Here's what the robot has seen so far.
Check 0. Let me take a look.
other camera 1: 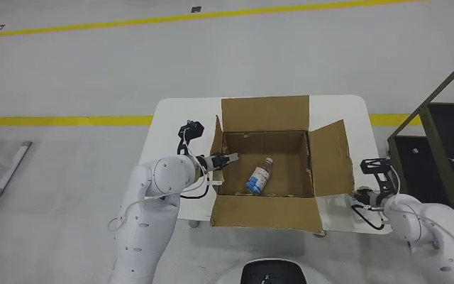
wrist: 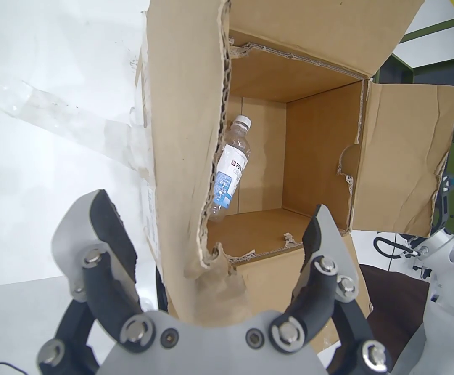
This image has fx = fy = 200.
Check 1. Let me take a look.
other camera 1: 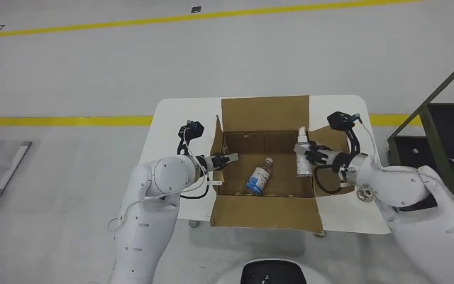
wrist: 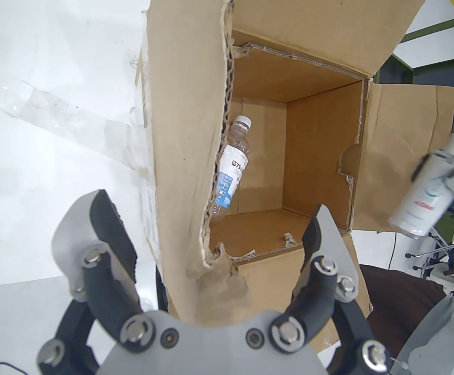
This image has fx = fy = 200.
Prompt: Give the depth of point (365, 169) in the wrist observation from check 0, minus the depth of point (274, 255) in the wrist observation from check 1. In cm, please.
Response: 8.0

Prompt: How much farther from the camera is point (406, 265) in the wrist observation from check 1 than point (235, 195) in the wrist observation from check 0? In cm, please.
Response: 213.4

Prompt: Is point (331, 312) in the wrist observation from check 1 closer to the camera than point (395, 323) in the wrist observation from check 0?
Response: yes

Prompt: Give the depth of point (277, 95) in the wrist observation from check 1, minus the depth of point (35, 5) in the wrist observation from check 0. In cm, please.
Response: 15.2

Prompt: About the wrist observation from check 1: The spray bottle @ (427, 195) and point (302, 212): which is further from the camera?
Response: point (302, 212)

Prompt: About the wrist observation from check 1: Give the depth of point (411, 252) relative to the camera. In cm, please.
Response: 252.8

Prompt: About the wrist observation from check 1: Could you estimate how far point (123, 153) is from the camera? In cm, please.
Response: 29.5

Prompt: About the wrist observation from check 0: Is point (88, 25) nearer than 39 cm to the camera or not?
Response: yes

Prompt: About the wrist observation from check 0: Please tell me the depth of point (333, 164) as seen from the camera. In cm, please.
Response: 36.0

